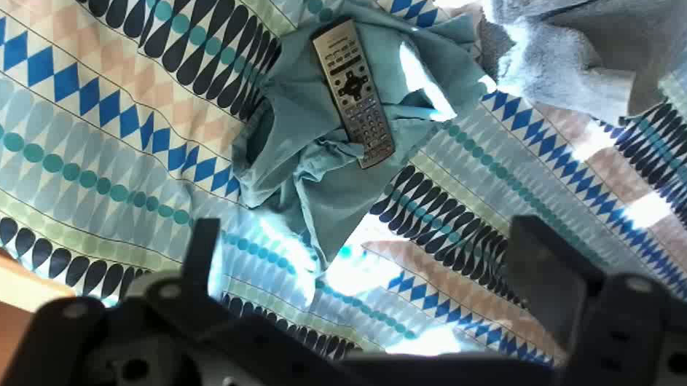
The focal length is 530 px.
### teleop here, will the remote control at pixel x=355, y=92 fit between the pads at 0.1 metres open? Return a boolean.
true

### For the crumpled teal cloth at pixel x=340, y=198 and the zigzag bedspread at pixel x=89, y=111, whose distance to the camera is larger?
crumpled teal cloth

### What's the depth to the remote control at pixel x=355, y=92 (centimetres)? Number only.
62

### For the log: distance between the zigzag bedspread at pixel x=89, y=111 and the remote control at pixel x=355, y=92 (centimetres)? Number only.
30

